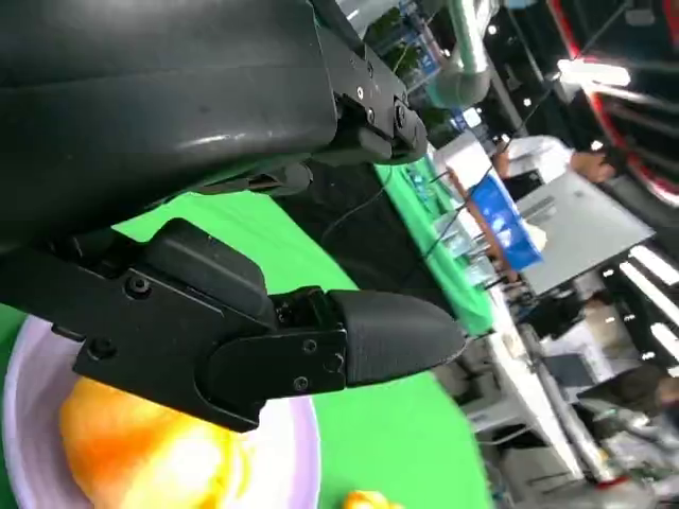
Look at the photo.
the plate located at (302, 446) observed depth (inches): 11
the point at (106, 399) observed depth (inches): 7
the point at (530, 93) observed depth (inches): 214
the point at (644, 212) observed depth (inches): 192
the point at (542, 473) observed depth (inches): 105
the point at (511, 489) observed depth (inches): 107
